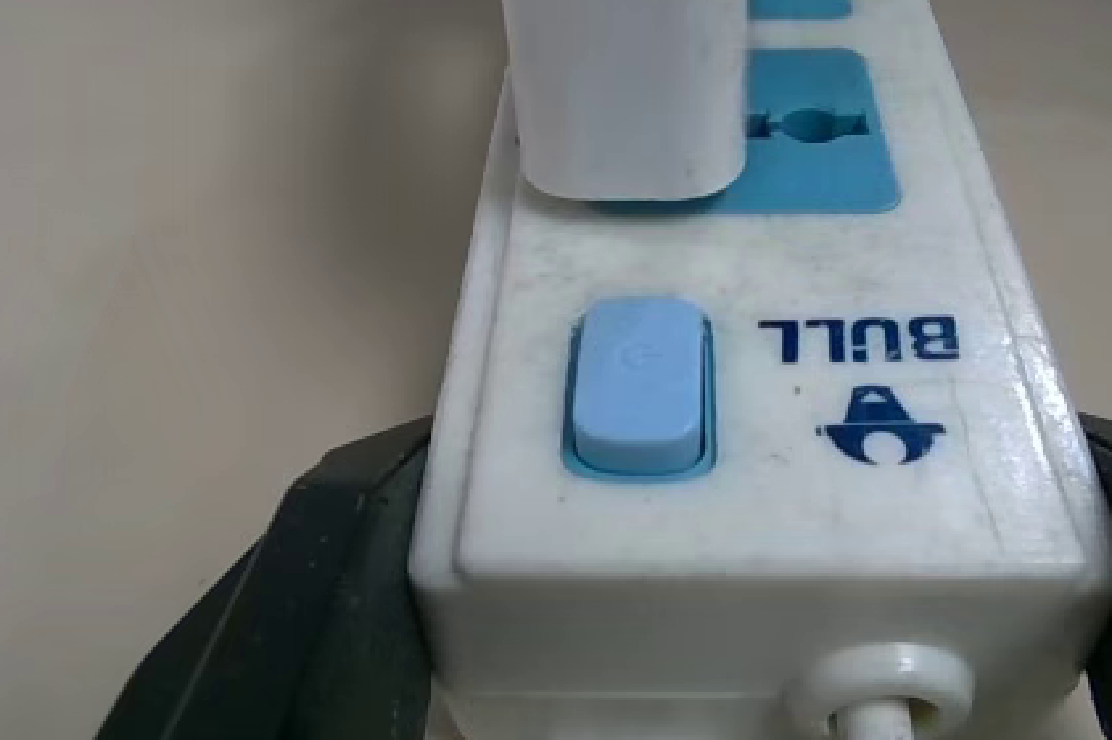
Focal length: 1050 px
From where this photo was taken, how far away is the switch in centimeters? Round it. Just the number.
9

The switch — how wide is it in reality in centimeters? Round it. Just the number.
1

